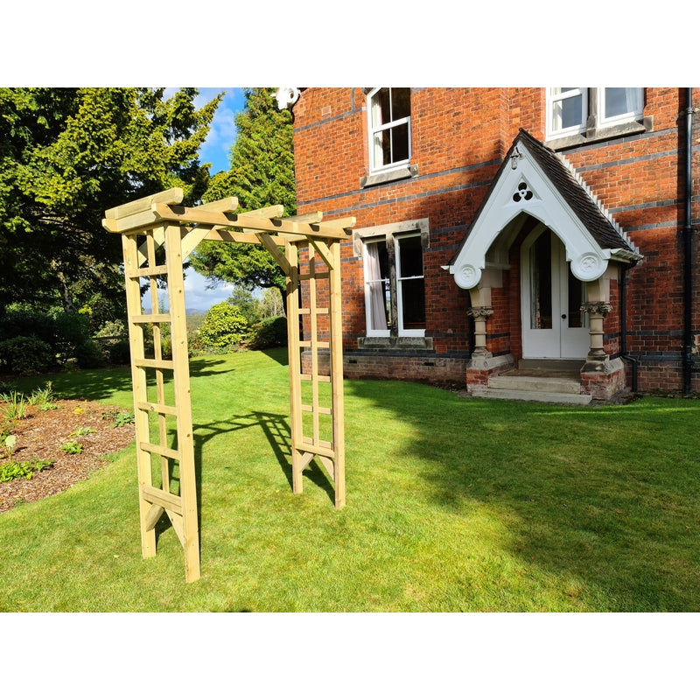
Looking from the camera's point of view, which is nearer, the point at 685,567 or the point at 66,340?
the point at 685,567

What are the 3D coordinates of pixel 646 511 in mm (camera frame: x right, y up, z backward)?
(2590, -1412, -4320)

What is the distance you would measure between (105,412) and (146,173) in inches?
192

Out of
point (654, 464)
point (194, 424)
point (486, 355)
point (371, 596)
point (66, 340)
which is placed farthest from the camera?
point (66, 340)

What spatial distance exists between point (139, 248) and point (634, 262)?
8.53 meters

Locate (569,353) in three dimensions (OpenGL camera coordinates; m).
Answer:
(4.46, -0.08, -10.05)

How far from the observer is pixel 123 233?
3.64 m

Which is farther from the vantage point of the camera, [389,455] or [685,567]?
[389,455]

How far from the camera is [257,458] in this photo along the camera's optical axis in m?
6.22

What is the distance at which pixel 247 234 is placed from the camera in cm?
432

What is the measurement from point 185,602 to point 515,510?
2.86 m

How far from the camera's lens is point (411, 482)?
5.23 metres

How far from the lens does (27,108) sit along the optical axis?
851cm

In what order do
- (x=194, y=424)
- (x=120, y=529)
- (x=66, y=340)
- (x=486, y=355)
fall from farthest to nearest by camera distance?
(x=66, y=340) > (x=486, y=355) > (x=194, y=424) > (x=120, y=529)

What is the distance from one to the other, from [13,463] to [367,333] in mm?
8006

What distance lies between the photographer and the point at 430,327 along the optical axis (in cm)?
1127

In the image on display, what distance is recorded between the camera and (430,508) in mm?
4570

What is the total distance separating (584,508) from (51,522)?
492 cm

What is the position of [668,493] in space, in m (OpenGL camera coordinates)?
(3.00, -1.35, -4.67)

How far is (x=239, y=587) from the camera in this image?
3.43m

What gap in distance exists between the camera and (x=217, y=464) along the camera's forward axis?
6039 millimetres

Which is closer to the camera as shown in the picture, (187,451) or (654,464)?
(187,451)

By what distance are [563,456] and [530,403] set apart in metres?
2.91
